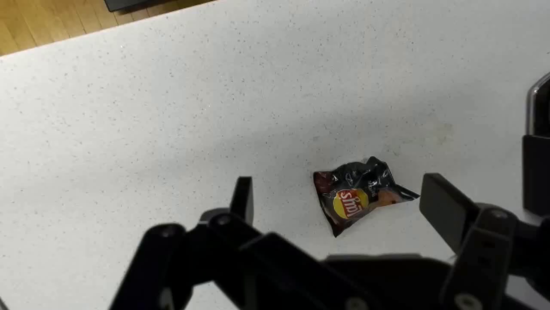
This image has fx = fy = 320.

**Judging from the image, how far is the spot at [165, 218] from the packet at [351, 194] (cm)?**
about 30.5 centimeters

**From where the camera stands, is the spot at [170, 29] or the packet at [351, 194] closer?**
the spot at [170, 29]

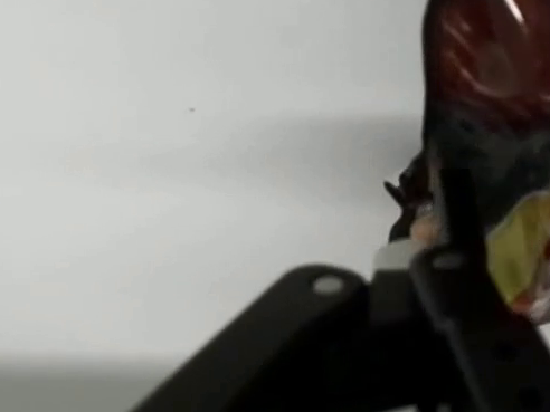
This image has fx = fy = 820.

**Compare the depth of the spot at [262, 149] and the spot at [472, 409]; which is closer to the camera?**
the spot at [472, 409]

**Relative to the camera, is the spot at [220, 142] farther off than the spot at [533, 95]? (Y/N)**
Y

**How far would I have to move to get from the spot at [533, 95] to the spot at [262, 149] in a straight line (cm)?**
about 9.2 centimeters

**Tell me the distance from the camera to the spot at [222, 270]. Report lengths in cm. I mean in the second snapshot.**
about 27.6 centimeters

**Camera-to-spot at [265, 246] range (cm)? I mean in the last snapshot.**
about 26.2 centimeters

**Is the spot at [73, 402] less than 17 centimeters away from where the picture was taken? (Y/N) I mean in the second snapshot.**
N

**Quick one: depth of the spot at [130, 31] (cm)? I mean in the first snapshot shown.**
about 41.6 centimeters

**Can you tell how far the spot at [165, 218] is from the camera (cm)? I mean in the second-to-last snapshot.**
about 49.7 centimeters

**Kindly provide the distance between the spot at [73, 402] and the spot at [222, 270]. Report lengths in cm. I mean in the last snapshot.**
about 12.6 centimeters

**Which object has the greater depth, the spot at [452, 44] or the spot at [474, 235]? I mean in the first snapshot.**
the spot at [452, 44]

